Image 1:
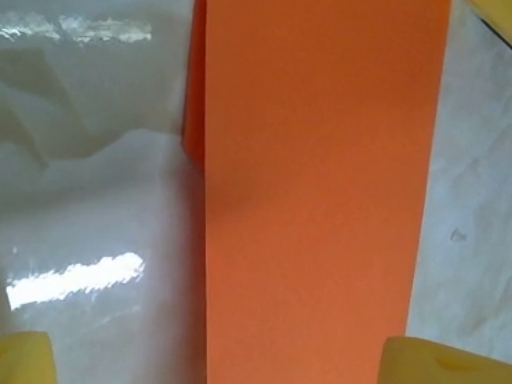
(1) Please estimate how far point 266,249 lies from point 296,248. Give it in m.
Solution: 0.011
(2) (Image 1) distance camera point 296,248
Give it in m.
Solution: 0.148
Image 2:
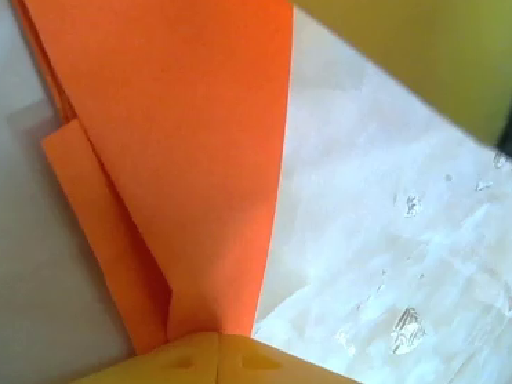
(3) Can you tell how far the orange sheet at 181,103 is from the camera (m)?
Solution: 0.071
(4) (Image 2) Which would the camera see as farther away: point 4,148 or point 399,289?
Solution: point 399,289
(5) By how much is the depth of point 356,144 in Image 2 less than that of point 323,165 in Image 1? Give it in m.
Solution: 0.037
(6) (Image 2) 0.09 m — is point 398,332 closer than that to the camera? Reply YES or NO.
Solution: NO
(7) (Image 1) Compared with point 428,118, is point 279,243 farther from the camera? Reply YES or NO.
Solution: NO
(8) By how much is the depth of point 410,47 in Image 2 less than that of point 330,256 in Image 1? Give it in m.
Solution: 0.121
